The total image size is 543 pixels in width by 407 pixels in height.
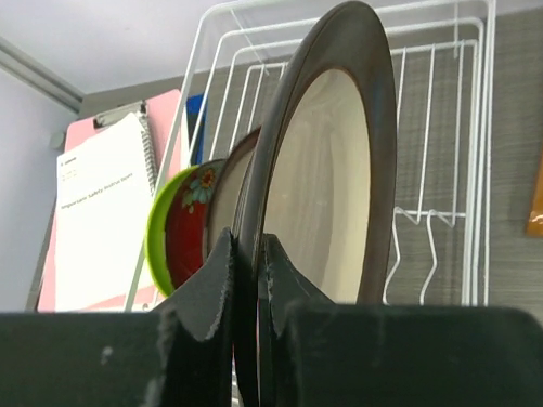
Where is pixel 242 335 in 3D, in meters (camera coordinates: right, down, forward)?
(-0.007, 0.033, 0.107)

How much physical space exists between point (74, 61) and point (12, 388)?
2.308 ft

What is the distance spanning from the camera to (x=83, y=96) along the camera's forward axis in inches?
28.41

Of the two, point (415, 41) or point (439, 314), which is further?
point (415, 41)

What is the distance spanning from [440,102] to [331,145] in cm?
28.7

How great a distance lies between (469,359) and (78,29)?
64.7cm

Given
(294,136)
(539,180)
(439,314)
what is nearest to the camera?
(439,314)

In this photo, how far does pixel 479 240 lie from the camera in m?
0.40

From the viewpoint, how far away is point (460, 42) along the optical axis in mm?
460

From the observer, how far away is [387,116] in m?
0.26

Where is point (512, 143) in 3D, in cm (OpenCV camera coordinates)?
(23.2, -5.8, 41.2)

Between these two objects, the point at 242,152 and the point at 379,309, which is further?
the point at 242,152

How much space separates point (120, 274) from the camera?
0.54 m

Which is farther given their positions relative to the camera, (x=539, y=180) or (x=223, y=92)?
(x=223, y=92)

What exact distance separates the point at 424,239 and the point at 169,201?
248 millimetres

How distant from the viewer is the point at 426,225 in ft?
1.39

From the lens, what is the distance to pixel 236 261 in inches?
4.54

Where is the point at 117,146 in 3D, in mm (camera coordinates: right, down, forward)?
(-223, -83, 609)

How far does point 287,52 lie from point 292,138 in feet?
1.33

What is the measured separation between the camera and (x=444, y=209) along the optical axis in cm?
42.1

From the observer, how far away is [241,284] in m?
0.11

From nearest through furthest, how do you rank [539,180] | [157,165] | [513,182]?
[539,180]
[513,182]
[157,165]

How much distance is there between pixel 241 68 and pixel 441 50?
261mm
